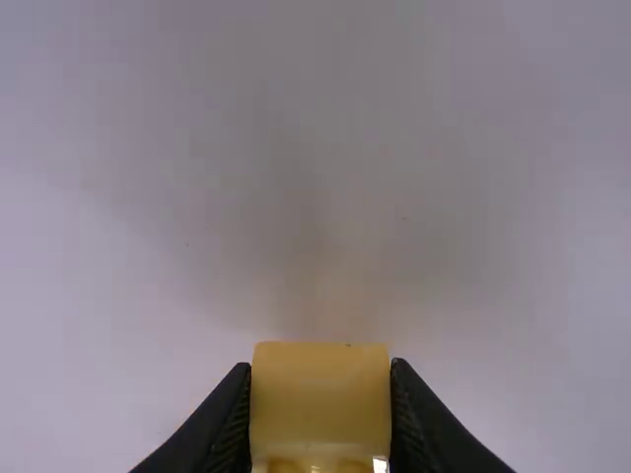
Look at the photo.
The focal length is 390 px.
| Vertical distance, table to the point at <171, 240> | 0.0 in. |
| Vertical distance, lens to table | 3.6 in. |
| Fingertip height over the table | 1.3 in. |
